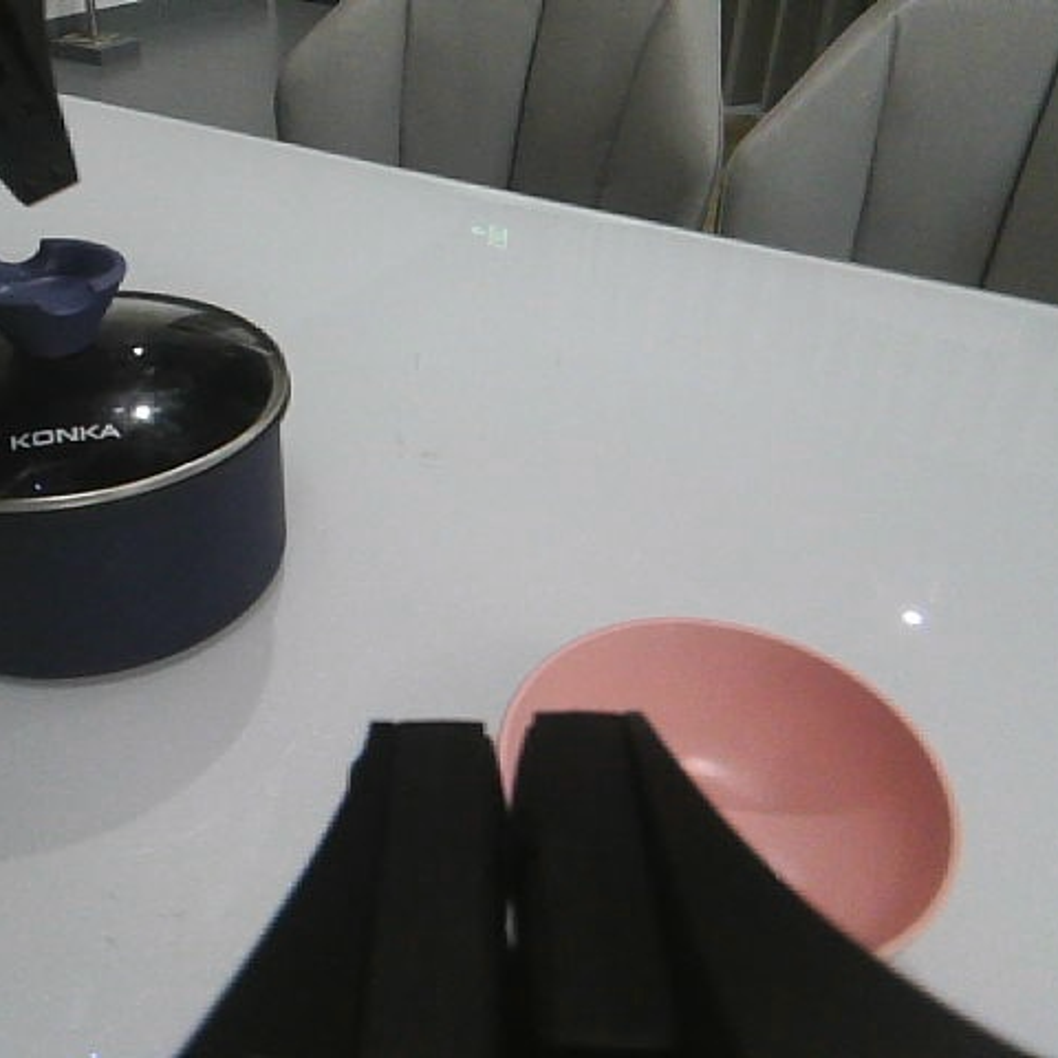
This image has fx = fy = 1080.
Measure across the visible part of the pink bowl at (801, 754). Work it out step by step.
True span ≈ 13.3 cm
Edge pixels: (541, 667), (956, 852)
Span in pixels = sqrt((956 - 541)^2 + (852 - 667)^2) = 454 px
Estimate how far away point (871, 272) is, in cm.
81.3
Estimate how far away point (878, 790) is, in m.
0.347
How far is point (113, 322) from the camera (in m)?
0.447
